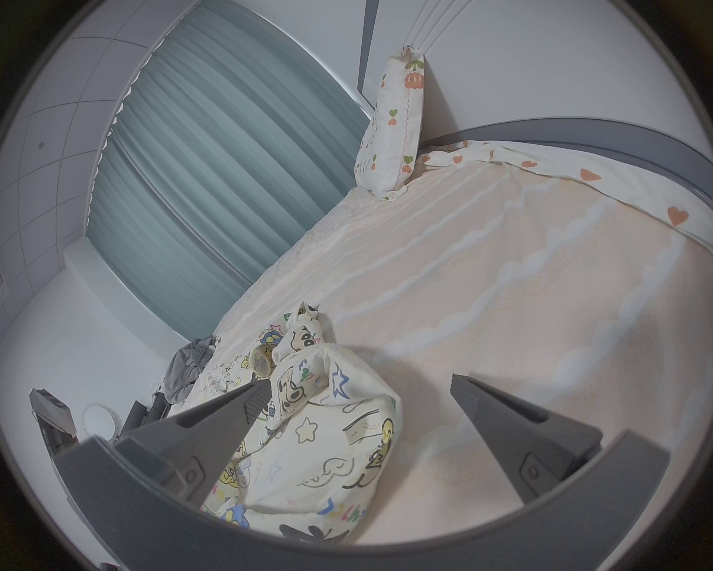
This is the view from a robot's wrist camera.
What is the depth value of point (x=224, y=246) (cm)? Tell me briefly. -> Point (x=224, y=246) has a depth from the camera of 150.5 centimetres.
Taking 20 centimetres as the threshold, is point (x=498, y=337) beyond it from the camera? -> no
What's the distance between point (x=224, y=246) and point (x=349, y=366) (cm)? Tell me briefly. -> The actual distance between point (x=224, y=246) and point (x=349, y=366) is close to 186.6 centimetres.
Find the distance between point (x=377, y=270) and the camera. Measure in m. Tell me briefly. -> The z-distance from the camera to point (x=377, y=270) is 0.263 metres.
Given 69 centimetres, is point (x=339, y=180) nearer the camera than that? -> no
